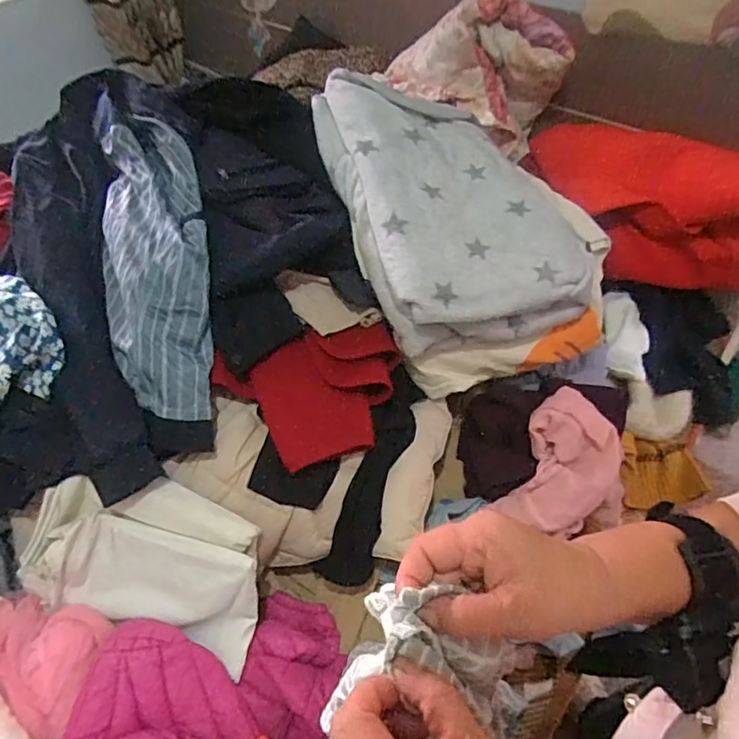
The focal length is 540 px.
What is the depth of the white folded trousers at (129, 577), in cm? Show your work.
Endpoints: (12, 520), (257, 619)
Real size ≈ 35.5 cm
Size in the image = √((257 - 12)² + (619 - 520)²) = 264 px
Depth = focal length · real size / size in the image = 540 · 35.5 / 264 = 72.6 cm
